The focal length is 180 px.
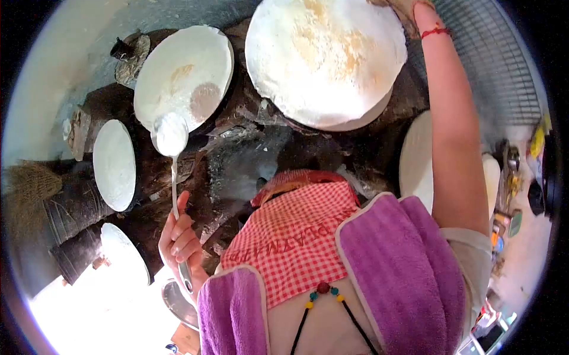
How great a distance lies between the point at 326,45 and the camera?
0.309m

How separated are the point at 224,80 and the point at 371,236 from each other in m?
0.478

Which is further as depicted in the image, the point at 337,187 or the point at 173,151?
the point at 173,151

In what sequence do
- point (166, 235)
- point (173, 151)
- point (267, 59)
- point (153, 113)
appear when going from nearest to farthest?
point (166, 235) → point (173, 151) → point (267, 59) → point (153, 113)

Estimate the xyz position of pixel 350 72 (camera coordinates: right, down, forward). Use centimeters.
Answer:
(15.6, -22.8, 33.1)

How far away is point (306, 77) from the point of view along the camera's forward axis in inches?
15.01

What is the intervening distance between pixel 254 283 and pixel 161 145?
34.0 cm

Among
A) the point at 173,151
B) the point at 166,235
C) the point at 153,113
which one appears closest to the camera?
the point at 166,235

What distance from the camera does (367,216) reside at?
0.216 metres

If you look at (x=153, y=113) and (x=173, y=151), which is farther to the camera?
(x=153, y=113)

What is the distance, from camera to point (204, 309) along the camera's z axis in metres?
0.174

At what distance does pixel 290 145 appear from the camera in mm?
1286

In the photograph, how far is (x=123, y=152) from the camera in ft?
1.560

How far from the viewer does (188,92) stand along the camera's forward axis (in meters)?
0.431

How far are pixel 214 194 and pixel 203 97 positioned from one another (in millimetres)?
1023

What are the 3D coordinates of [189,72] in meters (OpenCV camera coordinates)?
(-0.259, -0.301, 0.418)

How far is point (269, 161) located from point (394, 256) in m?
1.203

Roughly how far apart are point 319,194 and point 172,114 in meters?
0.341

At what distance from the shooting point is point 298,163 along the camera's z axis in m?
1.317

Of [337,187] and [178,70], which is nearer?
[337,187]

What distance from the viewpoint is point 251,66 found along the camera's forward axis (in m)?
0.417

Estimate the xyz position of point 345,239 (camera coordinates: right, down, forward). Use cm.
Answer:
(8.3, 7.9, 20.7)

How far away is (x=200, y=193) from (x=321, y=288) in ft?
4.106
